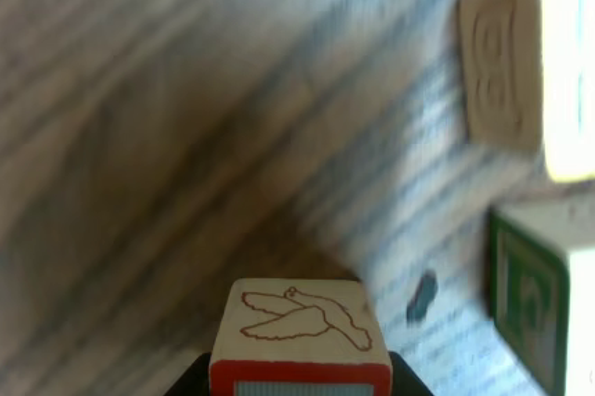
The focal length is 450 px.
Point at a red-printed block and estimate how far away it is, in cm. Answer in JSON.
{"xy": [300, 367], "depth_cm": 7.1}
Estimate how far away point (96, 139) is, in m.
0.092
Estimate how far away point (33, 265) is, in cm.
10.0
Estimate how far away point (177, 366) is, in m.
0.108
